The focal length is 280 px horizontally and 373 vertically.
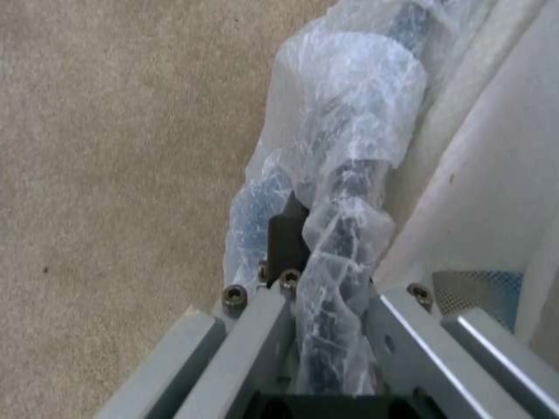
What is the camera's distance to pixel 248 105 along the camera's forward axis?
0.402 meters

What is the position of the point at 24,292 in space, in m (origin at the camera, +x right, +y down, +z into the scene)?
(-0.297, 0.073, 0.328)

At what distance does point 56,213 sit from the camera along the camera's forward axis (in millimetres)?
345

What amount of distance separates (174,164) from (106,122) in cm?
9.7

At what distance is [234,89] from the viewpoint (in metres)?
0.402

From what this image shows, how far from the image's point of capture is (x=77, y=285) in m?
0.338

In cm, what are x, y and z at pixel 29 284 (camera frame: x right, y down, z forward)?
(-29.2, 6.6, 33.0)

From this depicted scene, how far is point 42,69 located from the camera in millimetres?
365

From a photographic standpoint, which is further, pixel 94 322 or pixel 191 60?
pixel 191 60

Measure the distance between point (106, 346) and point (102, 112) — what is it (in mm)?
223

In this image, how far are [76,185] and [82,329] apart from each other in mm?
133

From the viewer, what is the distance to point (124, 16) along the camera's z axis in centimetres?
39.3

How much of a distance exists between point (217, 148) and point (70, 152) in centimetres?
18.4

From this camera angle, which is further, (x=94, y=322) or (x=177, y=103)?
(x=177, y=103)

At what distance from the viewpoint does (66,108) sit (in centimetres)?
36.4

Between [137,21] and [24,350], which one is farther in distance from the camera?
[137,21]

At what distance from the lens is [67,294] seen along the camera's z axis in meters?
0.335

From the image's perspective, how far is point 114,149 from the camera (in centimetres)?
36.8

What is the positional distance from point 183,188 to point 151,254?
7.4 centimetres

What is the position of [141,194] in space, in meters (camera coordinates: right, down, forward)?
(-0.177, -0.015, 0.365)

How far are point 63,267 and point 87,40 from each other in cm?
22.8
